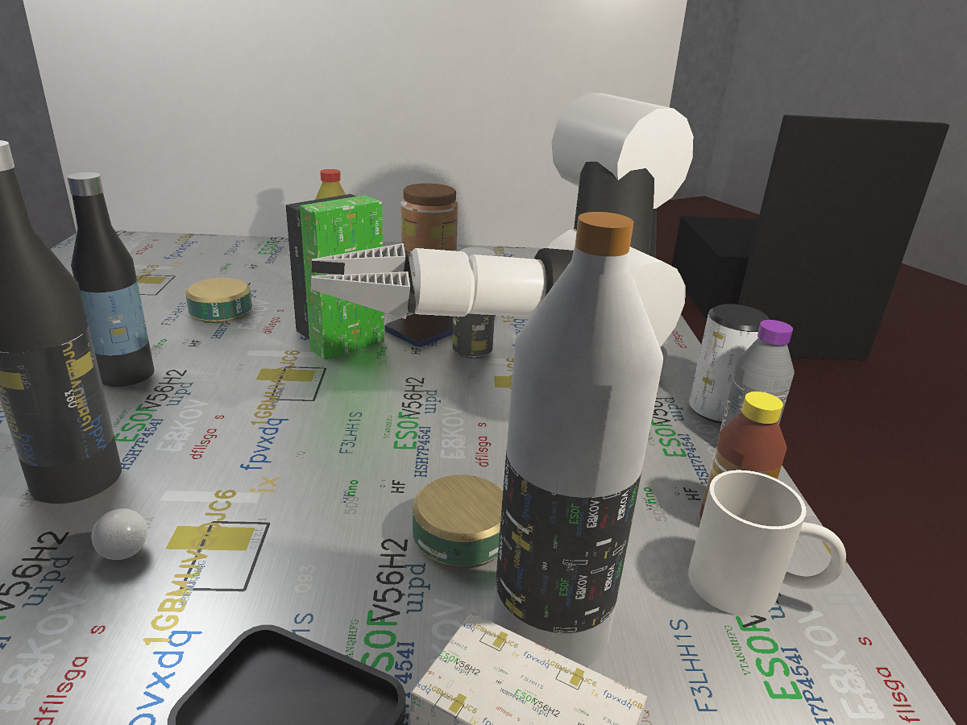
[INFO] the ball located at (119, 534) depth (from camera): 54.0 centimetres
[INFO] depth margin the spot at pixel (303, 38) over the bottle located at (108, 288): 38.7 centimetres
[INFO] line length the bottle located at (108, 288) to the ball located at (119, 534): 31.4 centimetres
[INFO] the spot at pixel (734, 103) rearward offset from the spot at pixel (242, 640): 398.2 centimetres
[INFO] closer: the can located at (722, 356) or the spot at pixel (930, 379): the can located at (722, 356)
